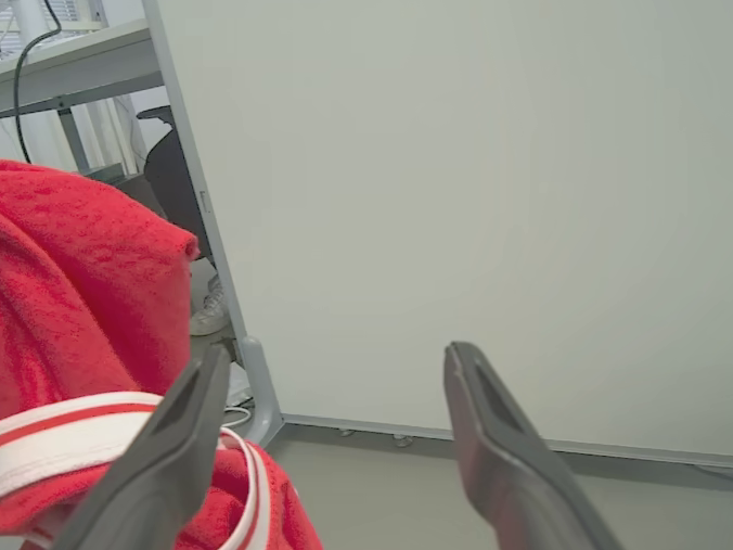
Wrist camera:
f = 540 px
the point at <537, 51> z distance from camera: 63.5 cm
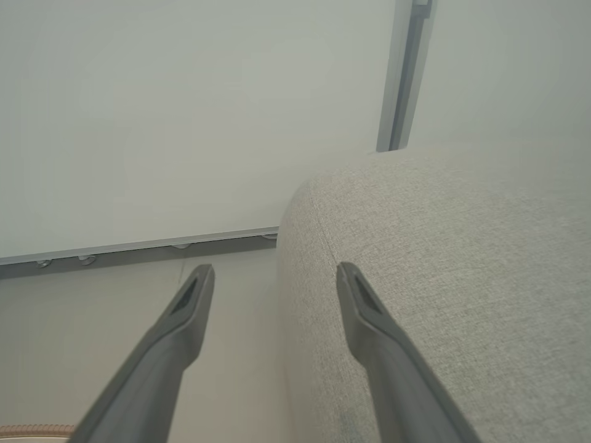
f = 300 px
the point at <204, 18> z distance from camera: 48.7 cm
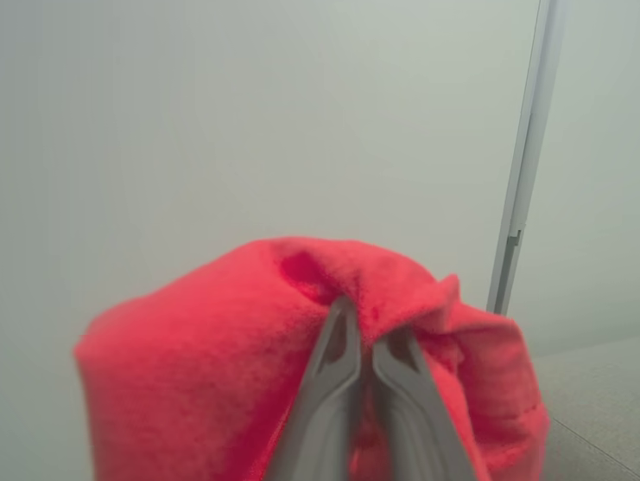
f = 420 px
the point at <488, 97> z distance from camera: 76.6 cm
